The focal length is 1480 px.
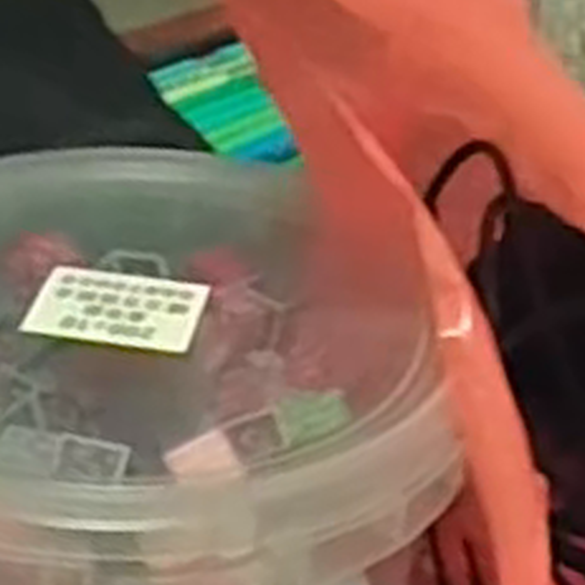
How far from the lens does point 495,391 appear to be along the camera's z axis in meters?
0.409

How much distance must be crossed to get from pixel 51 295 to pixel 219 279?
0.275 ft

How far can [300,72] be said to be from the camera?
0.450m

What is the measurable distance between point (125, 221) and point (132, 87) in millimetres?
184

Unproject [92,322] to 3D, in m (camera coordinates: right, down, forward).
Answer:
(-0.059, 0.009, 0.436)

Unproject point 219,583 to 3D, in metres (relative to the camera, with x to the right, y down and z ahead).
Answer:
(-0.019, 0.074, 0.370)

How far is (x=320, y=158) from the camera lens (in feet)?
1.537

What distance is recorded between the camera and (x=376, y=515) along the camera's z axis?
0.386 m

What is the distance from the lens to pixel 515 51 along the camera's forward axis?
0.384 meters

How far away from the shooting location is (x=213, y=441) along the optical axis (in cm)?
44.2

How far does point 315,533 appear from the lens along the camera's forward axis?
37.8 centimetres

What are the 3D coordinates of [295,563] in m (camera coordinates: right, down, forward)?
(0.001, 0.069, 0.375)

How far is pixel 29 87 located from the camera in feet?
2.119

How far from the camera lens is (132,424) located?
0.468m
